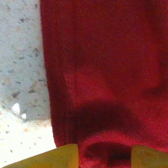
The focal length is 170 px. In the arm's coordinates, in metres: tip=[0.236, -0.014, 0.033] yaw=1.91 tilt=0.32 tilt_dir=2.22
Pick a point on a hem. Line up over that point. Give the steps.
Hem: pixel (106, 152)
Going straight down, the gripper lands at: (98, 140)
Offset right in the image ≈ 0.005 m
Offset up in the image ≈ -0.011 m
Image right, in the arm's axes = (cos(yaw), sin(yaw)) = (cos(1.91), sin(1.91)) = (-0.333, 0.943)
Image up, in the arm's axes = (-sin(yaw), cos(yaw)) = (-0.943, -0.333)
Move = offset right * image right + offset up * image up = 0.005 * (-0.333, 0.943) + (-0.011) * (-0.943, -0.333) = (0.009, 0.008) m
Goal = tip + move = (0.236, -0.014) + (0.009, 0.008) = (0.245, -0.006) m
Length of the move = sqrt(0.009^2 + 0.008^2) = 0.012 m
Lined up already (within 0.02 m)? 0.012 < 0.02, so yes
